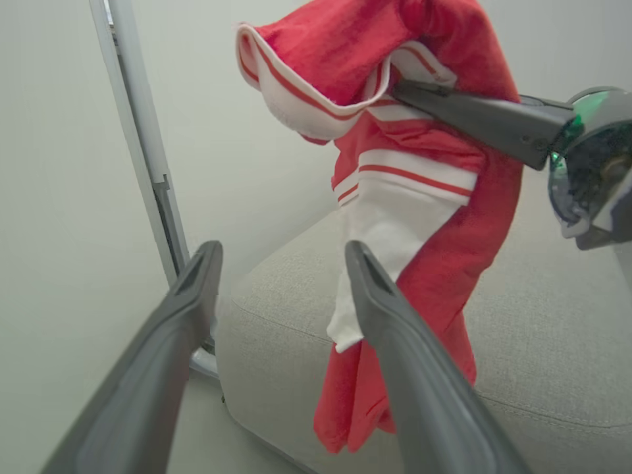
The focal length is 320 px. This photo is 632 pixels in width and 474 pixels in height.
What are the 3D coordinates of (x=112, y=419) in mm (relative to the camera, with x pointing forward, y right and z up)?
(53, -35, -32)

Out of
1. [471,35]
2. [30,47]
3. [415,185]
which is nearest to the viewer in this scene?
[471,35]

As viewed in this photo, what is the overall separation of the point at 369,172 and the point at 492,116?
62mm

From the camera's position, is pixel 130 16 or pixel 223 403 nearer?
pixel 130 16

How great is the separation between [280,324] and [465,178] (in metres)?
0.338

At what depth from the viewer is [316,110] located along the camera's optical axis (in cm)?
13.1

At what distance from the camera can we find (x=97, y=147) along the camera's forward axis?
52.5 centimetres

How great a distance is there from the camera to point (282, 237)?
1.063 metres

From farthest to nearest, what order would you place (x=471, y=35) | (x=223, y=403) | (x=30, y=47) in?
1. (x=223, y=403)
2. (x=30, y=47)
3. (x=471, y=35)

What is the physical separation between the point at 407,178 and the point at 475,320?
0.270m

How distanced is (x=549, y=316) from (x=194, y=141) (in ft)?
2.286

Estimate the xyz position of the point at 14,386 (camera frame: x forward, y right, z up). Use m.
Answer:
(0.458, -0.470, -0.236)

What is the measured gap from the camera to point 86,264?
1.756 ft

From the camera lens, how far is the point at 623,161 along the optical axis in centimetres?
12.7

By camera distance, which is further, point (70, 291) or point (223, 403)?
point (223, 403)

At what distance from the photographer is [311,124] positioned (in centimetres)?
13.6

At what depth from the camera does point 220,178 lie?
0.789m

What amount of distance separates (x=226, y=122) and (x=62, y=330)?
0.557m

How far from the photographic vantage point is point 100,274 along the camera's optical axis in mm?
560

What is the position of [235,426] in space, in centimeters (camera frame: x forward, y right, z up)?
(66.2, -16.7, -39.4)

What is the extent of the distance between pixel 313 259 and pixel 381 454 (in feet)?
0.920

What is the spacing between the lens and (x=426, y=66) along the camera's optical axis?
0.151 meters

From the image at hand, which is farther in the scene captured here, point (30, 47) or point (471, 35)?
point (30, 47)
